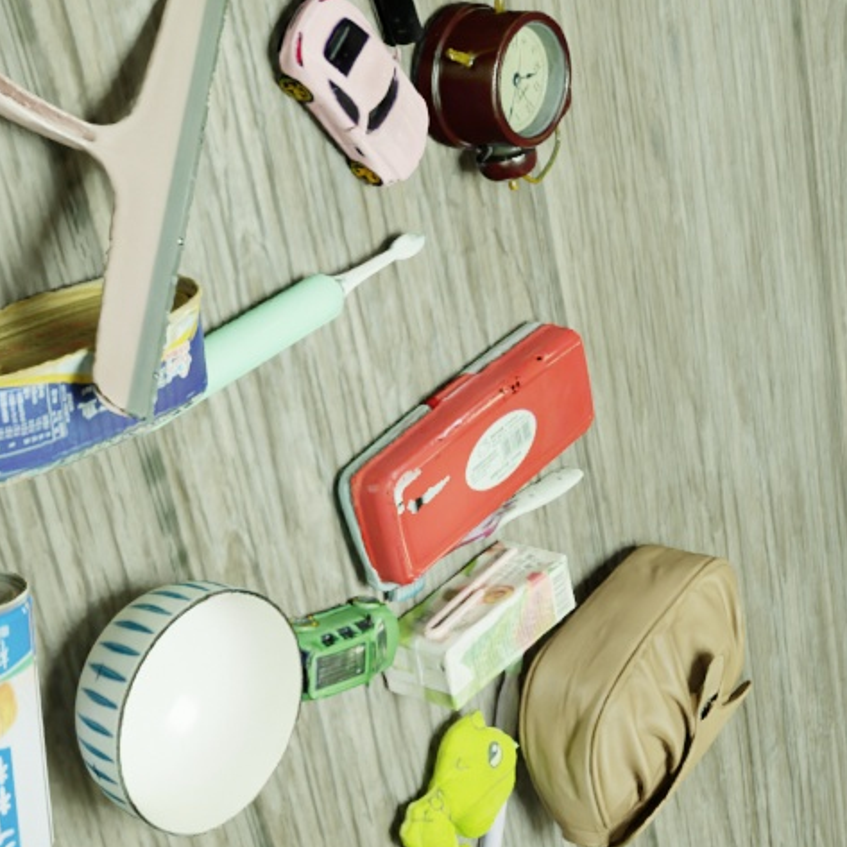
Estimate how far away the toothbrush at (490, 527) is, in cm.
99.2
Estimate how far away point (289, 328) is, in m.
0.82
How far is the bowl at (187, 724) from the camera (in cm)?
77.9
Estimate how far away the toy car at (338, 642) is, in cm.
89.1
